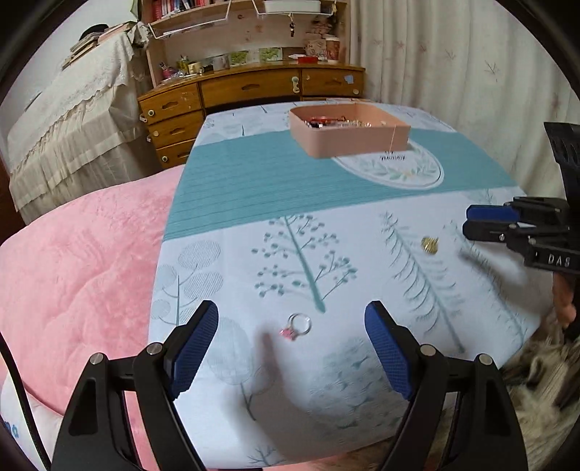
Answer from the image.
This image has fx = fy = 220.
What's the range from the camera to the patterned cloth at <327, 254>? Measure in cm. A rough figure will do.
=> Roughly 20 cm from the viewpoint.
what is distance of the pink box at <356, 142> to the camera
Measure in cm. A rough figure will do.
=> I'd say 29 cm.
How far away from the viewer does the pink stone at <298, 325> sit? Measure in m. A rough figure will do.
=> It's 0.16 m away.
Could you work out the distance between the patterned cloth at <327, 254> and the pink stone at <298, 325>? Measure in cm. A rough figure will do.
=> That's roughly 7 cm.
